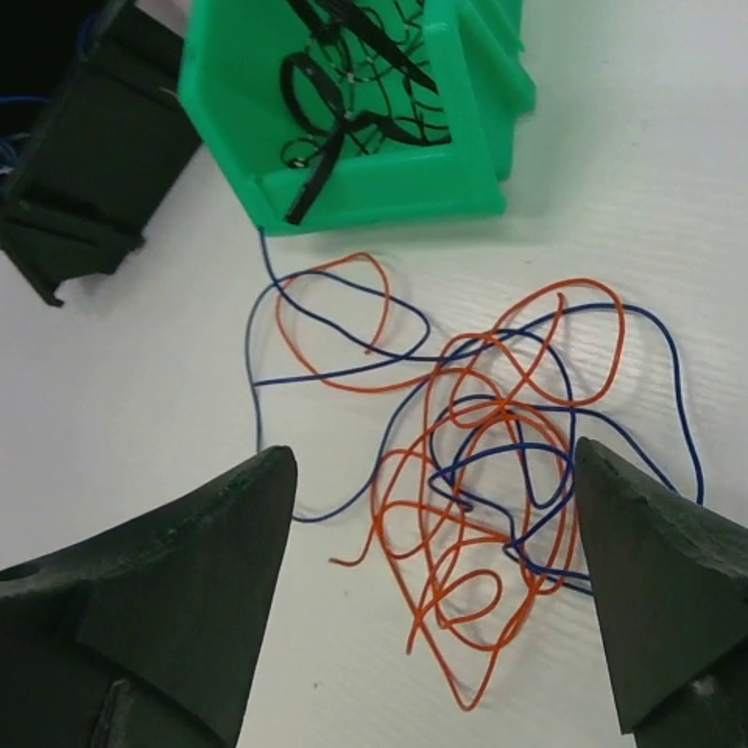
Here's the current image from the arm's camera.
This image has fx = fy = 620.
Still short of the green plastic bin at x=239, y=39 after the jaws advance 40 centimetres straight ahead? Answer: No
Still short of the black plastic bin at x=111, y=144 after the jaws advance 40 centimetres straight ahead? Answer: No
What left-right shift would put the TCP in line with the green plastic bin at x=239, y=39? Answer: 8.3 centimetres to the left
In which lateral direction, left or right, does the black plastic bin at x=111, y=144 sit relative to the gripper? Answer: Left
